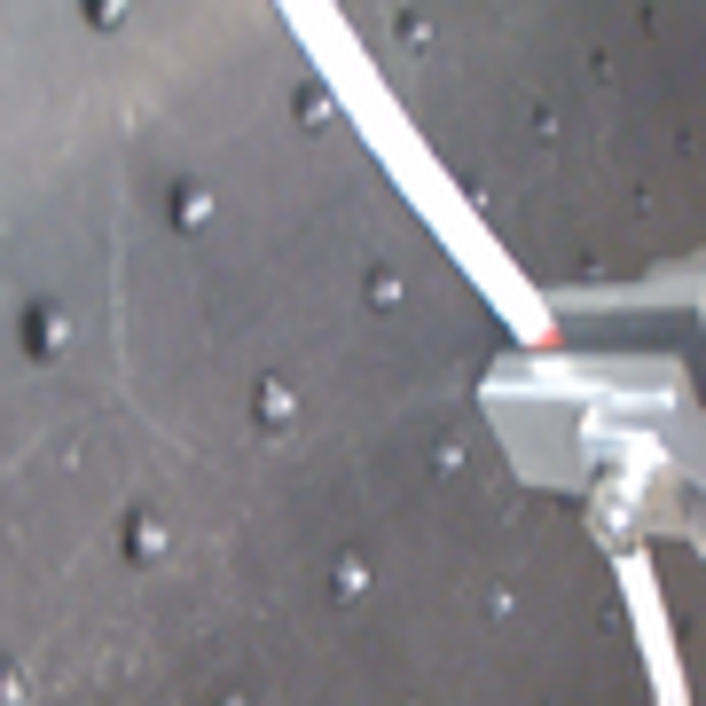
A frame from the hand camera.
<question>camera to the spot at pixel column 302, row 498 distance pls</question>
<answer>I'd say 12.0 centimetres.</answer>
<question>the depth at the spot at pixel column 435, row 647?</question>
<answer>About 13.4 centimetres from the camera.</answer>
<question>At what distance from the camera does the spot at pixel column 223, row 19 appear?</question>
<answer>Looks like 11.4 centimetres.</answer>
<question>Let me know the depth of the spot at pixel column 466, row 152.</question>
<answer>The camera is 14.2 centimetres from the spot at pixel column 466, row 152.</answer>
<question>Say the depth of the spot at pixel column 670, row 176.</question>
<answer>18.2 centimetres or so.</answer>
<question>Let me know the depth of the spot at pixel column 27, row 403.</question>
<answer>Maybe 9.6 centimetres.</answer>
